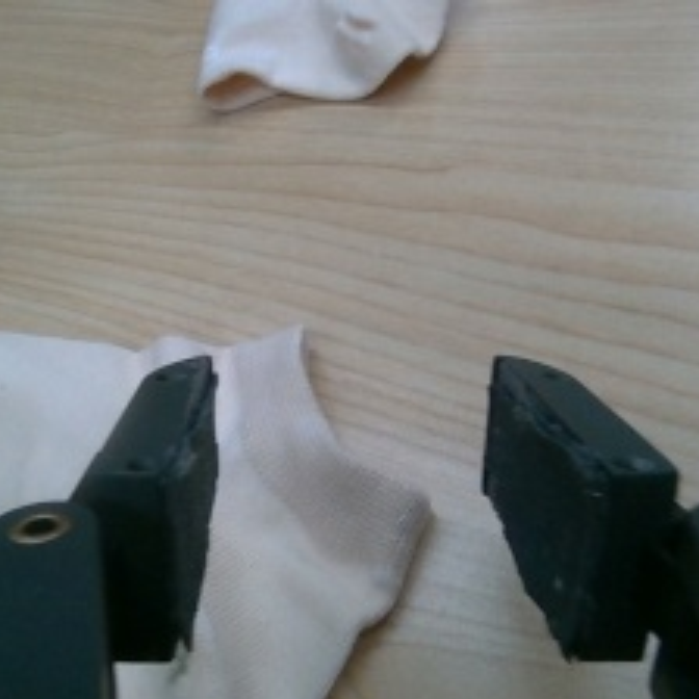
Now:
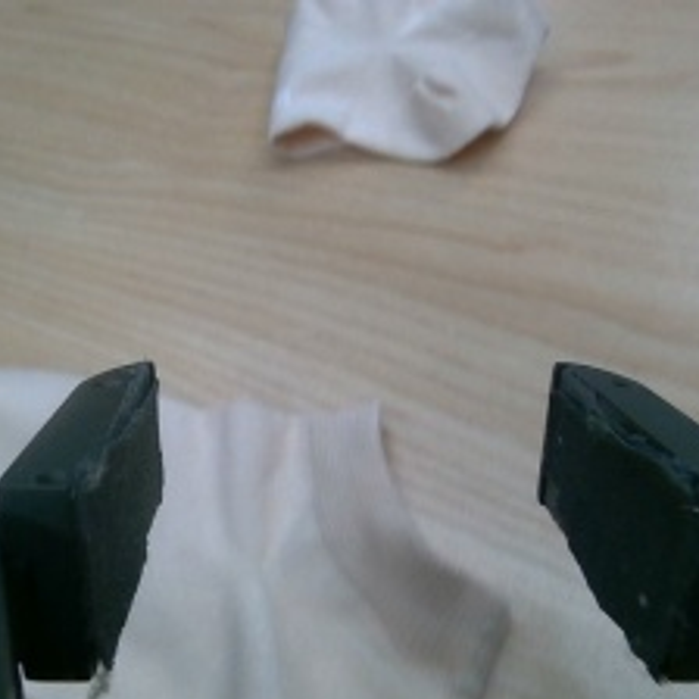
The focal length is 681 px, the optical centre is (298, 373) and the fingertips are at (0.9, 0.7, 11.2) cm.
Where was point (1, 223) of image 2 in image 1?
out of view
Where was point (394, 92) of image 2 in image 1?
[320, 33]
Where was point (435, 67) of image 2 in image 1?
[356, 4]
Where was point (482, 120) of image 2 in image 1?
[401, 49]
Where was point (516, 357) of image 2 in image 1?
[439, 270]
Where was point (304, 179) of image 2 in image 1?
[237, 129]
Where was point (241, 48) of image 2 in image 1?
[179, 13]
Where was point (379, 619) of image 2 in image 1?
[301, 525]
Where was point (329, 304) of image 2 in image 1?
[259, 242]
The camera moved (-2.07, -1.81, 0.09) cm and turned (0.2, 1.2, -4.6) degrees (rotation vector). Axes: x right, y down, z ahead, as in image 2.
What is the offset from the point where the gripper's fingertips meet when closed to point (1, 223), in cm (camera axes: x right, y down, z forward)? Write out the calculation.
Same point in image 1: out of view, so can't triangulate
Depth by eye ≈ 25.3 cm
Right of the camera = (x - centre x) × depth / focal length = (1 - 298) × 25.3 / 681 = -11.0 cm
Down from the camera = (y - centre y) × depth / focal length = (223 - 373) × 25.3 / 681 = -5.6 cm
Offset = (right, down, depth) - fingertips = (-11.0, -5.6, 25.3) - (0.9, 0.7, 11.2) = (-11.9, -6.3, 14.1) cm
Would closing now pinch that exact spot? no
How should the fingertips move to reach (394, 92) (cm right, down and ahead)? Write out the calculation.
Same point in image 1: (320, 33)
Lens distortion: small
With the camera's turn undone = (320, 33) rotated by (-0.2, -1.2, 4.6) degrees = (333, 39)
Disparity in x = 333 - 394 = -61 px
Pixels from centre = 333 - 298 = 35 px
Depth = (focal length × move right - pixels from centre × move ahead) / disparity = (681 × (-2.07) - 35 × 0.09) / (-61) = (-1409.67 - 3.15) / (-61) = -1412.82 / (-61) = 23.2 cm
Right of the camera = (x - centre x) × depth / focal length = (394 - 298) × 23.2 / 681 = 3.3 cm
Down from the camera = (y - centre y) × depth / focal length = (92 - 373) × 23.2 / 681 = -9.6 cm
Offset = (right, down, depth) - fingertips = (3.3, -9.6, 23.2) - (0.9, 0.7, 11.2) = (2.4, -10.3, 12.0) cm
Would closing now pinch that exact spot? no
